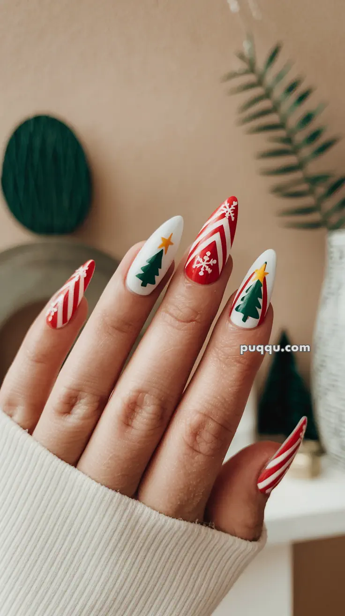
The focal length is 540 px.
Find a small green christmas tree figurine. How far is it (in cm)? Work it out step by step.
Position in the image: (285, 396)
Edge pixels: (282, 333), (286, 436)
Span in pixels = sqrt((286 - 282)**2 + (436 - 333)**2) = 103 px
True span ~ 12.2 cm
Distance = focal length * true span / span in pixels = 540 * 12.2 / 103 = 64.0 cm
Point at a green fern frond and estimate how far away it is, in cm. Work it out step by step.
Position in the image: (288, 137)
Edge pixels: (247, 37), (328, 228)
Span in pixels = sqrt((328 - 247)**2 + (228 - 37)**2) = 207 px
True span ~ 22.7 cm
Distance = focal length * true span / span in pixels = 540 * 22.7 / 207 = 59.2 cm
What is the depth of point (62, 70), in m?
0.585
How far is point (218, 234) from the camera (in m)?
0.323
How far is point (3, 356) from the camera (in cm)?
59.0
